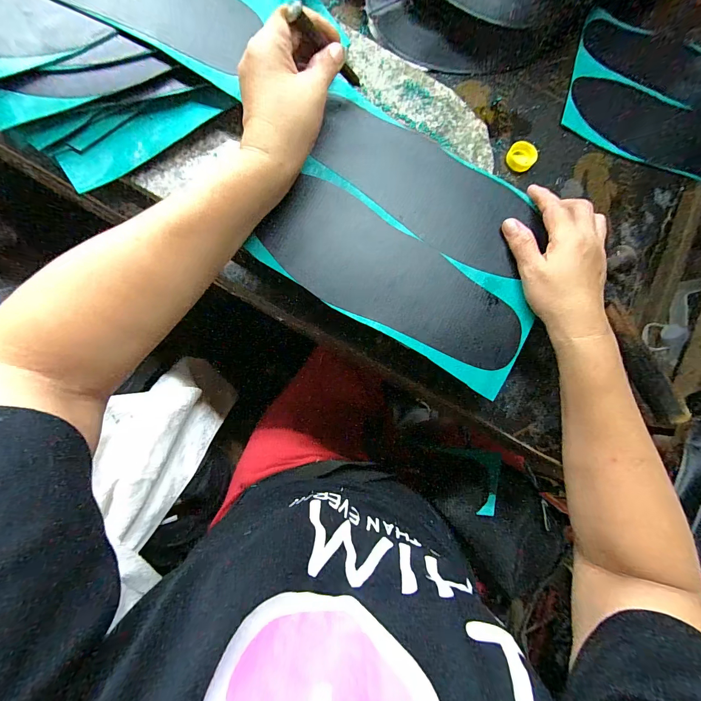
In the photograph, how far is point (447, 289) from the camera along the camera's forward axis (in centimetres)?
30.0

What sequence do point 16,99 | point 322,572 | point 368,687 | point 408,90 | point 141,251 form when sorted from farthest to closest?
point 408,90
point 16,99
point 322,572
point 141,251
point 368,687

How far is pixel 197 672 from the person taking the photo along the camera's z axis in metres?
0.150

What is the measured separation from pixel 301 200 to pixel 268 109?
72 mm

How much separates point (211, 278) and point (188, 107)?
175 mm

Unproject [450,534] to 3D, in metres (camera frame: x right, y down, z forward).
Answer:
(0.121, 0.223, 0.402)

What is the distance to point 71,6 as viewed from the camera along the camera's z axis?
0.890 ft

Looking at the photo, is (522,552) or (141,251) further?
(522,552)

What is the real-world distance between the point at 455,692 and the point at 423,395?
0.303 meters

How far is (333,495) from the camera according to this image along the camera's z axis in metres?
0.307

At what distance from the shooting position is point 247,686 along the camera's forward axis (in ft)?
0.514

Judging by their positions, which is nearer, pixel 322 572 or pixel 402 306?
pixel 322 572

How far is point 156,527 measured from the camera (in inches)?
15.40

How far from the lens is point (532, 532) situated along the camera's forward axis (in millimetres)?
414

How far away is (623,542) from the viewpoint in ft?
0.850

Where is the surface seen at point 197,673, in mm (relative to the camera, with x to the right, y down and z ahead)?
(-69, 145, 149)

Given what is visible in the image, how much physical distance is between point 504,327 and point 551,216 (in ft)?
0.353

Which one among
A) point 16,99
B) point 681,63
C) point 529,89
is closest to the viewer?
point 16,99

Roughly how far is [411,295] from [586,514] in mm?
241

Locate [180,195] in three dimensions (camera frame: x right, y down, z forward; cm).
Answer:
(-11.6, -10.6, 22.7)

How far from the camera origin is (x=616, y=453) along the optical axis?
26.7 centimetres

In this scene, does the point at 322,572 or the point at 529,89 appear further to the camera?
the point at 529,89

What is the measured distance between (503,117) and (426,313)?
11.33 inches
